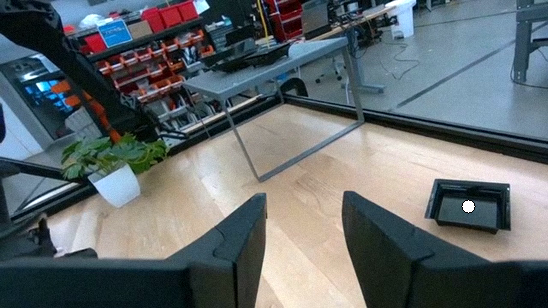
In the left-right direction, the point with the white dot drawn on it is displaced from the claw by 0.176 meters right.
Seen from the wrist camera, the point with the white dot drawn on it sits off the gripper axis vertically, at 0.083 meters down.
